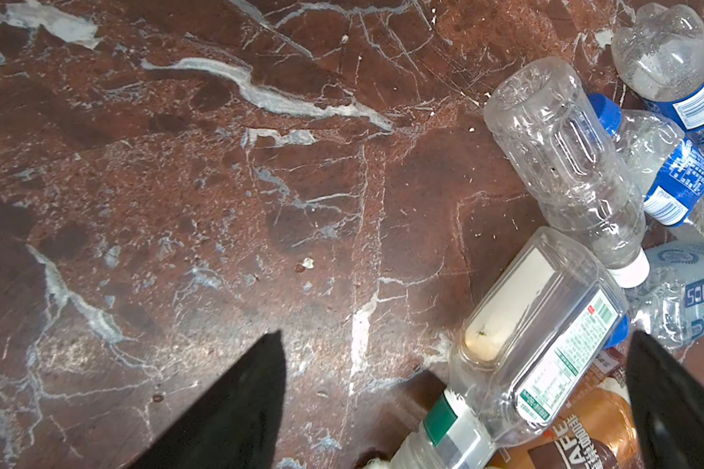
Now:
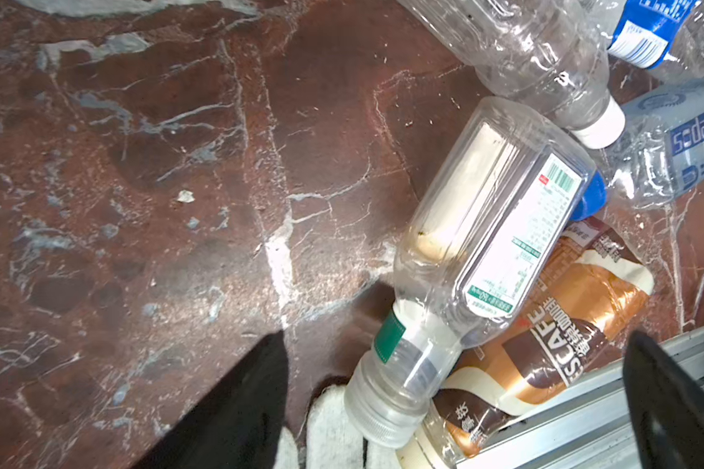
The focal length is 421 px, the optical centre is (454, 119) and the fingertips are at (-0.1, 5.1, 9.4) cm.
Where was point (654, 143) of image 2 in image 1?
[672, 293]
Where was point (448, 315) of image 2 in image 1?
[500, 411]
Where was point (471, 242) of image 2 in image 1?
[518, 351]
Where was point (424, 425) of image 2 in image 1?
out of view
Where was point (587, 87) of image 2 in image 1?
[629, 239]
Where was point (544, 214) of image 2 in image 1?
[586, 338]
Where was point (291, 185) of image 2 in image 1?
[383, 269]
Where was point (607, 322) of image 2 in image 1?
[620, 448]
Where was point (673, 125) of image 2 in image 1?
[688, 281]
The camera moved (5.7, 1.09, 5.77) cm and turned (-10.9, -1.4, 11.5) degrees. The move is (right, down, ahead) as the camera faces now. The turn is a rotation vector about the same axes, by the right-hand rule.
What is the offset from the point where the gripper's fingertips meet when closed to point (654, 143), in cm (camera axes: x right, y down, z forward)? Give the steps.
Same point in image 1: (672, 293)
Lens distortion: small
Without the rotation = (672, 293) rotated by (10.9, 1.4, -11.5) degrees = (696, 162)
Disparity in x = 696 - 654 = 42 px
Pixels from centre = 696 - 454 = 242 px
Depth = (focal length * move right - pixels from centre * move ahead) / disparity = (421 * 5.7 - 242 * 5.77) / 42 = (2399.7 - 1396.34) / 42 = 1003.36 / 42 = 23.9 cm
Right of the camera = (x - centre x) * depth / focal length = (654 - 454) * 23.9 / 421 = 11.4 cm
Down from the camera = (y - centre y) * depth / focal length = (143 - 119) * 23.9 / 421 = 1.4 cm
Offset = (right, down, depth) - fingertips = (11.4, 1.4, 23.9) - (-0.1, 5.1, 9.4) = (11.5, -3.7, 14.5) cm
Would the fingertips close on that exact spot? no
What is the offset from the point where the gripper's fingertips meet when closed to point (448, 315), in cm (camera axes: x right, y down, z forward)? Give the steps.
Same point in image 1: (500, 411)
Lens distortion: small
Without the rotation = (500, 411) rotated by (10.9, 1.4, -11.5) degrees = (550, 292)
Disparity in x = 550 - 448 = 102 px
Pixels from centre = 550 - 454 = 96 px
Depth = (focal length * move right - pixels from centre * move ahead) / disparity = (421 * 5.7 - 96 * 5.77) / 102 = (2399.7 - 553.92) / 102 = 1845.78 / 102 = 18.1 cm
Right of the camera: about -0.3 cm
Down from the camera: about 7.9 cm
Offset = (right, down, depth) - fingertips = (-0.3, 7.9, 18.1) - (-0.1, 5.1, 9.4) = (-0.2, 2.8, 8.7) cm
Would the fingertips close on that exact spot? no
